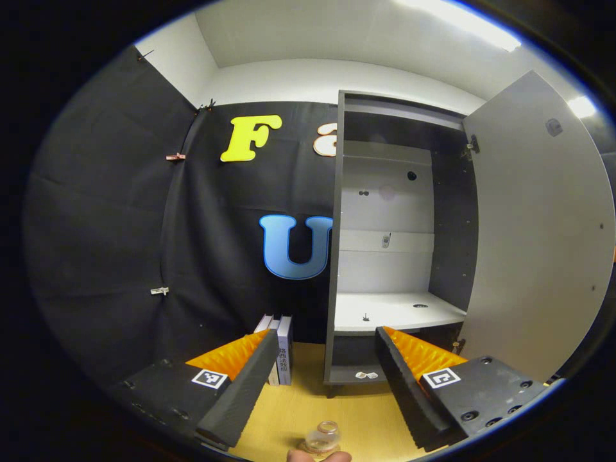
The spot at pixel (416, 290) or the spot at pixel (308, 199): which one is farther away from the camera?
the spot at pixel (308, 199)

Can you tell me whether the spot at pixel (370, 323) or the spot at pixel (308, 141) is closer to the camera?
the spot at pixel (370, 323)

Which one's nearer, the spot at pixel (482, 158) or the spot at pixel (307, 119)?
the spot at pixel (482, 158)

